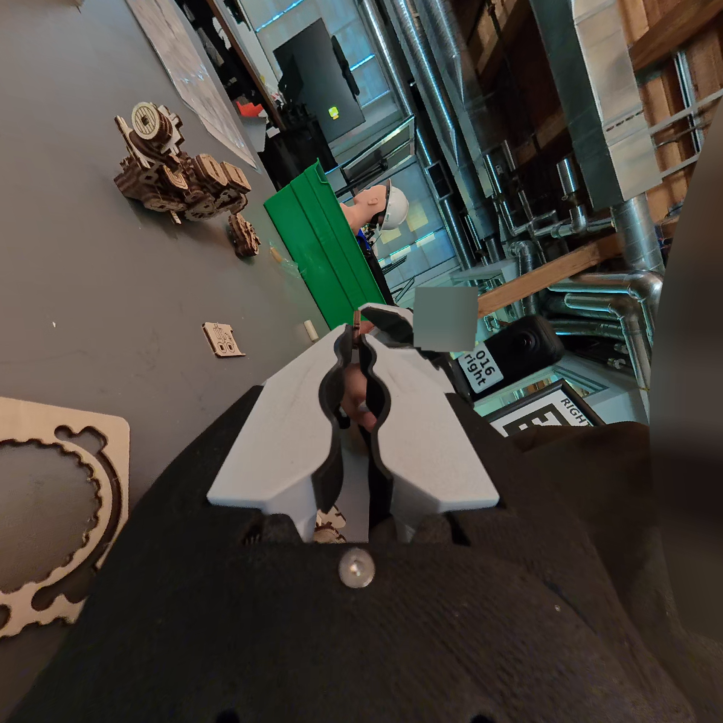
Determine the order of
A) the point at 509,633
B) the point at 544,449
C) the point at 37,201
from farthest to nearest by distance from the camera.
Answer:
the point at 544,449 > the point at 37,201 > the point at 509,633

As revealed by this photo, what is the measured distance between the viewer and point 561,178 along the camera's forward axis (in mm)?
2518

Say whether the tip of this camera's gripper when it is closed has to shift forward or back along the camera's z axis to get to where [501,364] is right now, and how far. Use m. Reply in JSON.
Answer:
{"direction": "forward", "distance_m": 0.110}

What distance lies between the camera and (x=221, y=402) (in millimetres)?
163

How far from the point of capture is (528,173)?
3.818 meters

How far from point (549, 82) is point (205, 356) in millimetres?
4425

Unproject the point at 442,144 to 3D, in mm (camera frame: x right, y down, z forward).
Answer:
(1286, -3450, 4829)

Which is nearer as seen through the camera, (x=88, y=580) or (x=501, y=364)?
(x=88, y=580)

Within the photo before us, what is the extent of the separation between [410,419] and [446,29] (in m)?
5.473

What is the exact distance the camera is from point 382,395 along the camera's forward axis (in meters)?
0.097

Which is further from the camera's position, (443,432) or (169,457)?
(169,457)

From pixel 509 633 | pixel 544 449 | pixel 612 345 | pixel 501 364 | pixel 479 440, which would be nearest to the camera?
pixel 509 633

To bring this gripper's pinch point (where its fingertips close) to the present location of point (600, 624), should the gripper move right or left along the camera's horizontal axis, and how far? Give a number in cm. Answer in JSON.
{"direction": "right", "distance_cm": 3.7}

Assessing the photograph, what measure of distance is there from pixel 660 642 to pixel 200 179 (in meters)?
0.384

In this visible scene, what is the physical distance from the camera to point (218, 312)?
0.201m

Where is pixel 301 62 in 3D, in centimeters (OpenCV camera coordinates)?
(-87.6, -436.3, 442.4)

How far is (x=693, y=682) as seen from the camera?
6.44 inches

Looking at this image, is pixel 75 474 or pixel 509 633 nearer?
pixel 509 633

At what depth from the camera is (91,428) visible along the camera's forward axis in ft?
0.313

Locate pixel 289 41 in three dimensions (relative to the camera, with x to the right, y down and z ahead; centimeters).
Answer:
(-103.5, -461.0, 437.7)

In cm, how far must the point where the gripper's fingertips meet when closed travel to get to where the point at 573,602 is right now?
12.1

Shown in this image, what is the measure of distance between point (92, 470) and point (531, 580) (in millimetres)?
116

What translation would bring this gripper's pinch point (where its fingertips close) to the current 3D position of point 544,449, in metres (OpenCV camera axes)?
(0.202, 0.111, 0.182)

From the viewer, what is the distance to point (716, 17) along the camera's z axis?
1921 millimetres

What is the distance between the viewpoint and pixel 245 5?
4.697 meters

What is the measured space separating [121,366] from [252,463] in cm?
8.4

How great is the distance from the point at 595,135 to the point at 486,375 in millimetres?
2838
